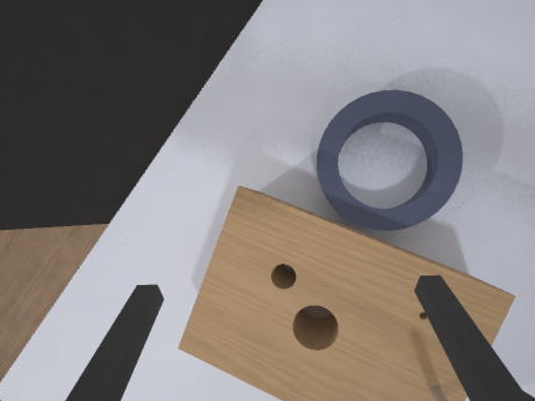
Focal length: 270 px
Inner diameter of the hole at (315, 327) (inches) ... 1.3 inches
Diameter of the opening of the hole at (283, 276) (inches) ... 0.7 inches
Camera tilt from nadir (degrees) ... 13 degrees
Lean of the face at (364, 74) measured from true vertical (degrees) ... 90 degrees
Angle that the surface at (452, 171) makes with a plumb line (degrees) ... 90 degrees
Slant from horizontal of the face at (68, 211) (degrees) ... 90 degrees
